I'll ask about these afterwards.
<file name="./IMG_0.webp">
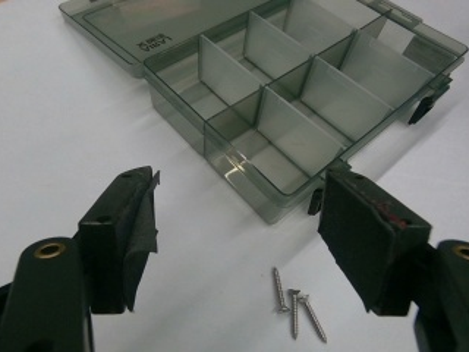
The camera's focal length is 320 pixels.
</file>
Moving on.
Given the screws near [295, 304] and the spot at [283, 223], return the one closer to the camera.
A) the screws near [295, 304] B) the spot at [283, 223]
A
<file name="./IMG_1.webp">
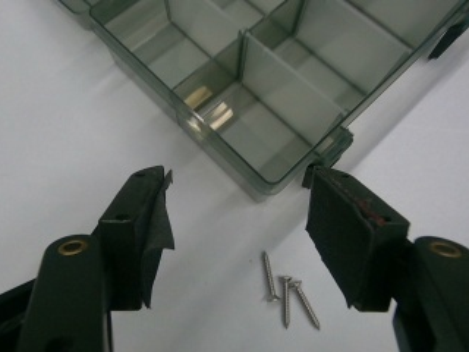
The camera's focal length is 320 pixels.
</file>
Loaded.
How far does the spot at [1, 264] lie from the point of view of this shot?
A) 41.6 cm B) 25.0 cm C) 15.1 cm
C
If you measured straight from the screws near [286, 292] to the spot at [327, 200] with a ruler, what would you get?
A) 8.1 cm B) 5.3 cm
A
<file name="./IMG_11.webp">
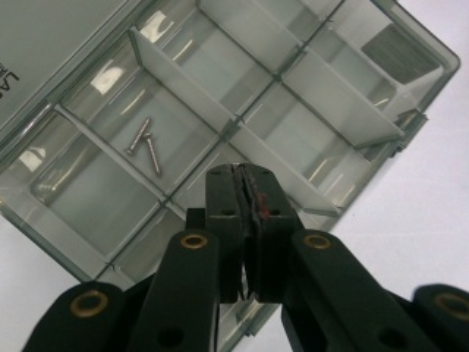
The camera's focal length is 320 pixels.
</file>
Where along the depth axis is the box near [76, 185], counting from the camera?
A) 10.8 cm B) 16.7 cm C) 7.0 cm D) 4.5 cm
B
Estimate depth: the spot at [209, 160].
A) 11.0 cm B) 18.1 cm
B
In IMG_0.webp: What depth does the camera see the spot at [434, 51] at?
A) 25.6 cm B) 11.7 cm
A
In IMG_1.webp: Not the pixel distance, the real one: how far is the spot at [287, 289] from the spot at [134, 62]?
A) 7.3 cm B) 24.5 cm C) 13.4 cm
C
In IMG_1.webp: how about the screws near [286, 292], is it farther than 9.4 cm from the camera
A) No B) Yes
B
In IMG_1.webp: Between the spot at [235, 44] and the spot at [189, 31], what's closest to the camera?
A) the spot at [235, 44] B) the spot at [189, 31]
A
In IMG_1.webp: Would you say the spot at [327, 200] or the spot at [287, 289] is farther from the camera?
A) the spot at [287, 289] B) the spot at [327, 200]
A
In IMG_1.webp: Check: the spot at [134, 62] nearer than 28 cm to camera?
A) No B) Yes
B
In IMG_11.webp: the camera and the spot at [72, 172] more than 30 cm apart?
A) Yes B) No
B
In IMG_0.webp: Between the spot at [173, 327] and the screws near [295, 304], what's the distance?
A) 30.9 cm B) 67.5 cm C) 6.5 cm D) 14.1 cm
C
